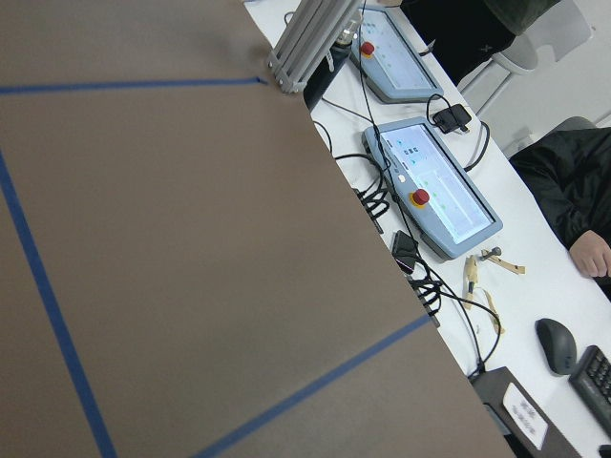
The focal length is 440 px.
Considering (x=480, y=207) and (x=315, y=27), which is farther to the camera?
(x=480, y=207)

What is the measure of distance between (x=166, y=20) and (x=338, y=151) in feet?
1.17

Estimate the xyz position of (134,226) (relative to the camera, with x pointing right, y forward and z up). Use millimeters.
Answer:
(-171, 438, 1)

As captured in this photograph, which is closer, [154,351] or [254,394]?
[154,351]

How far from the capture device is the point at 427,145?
92.7cm

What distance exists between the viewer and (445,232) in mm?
807

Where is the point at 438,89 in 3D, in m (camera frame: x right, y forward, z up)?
(0.320, 1.070, 0.336)

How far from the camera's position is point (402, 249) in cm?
74.4

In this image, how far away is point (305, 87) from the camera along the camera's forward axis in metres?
0.68

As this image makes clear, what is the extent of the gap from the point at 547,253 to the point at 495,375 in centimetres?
47.5

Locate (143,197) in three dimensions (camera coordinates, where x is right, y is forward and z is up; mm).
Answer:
(-169, 459, 32)

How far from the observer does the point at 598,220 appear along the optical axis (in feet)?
3.67

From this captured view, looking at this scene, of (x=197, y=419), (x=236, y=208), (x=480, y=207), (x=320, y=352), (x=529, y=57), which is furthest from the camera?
(x=529, y=57)

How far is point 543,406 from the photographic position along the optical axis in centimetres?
75.0

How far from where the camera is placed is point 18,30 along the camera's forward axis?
48.1 centimetres

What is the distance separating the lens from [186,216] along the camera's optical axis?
1.555 ft

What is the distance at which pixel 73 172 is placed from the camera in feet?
1.43

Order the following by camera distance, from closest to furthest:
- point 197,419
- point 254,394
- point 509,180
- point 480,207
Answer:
point 197,419 < point 254,394 < point 480,207 < point 509,180

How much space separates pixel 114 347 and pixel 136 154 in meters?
0.21

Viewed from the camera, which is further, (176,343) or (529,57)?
(529,57)

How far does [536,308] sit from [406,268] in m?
0.34

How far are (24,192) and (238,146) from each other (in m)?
0.24

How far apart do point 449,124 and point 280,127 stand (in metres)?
0.58
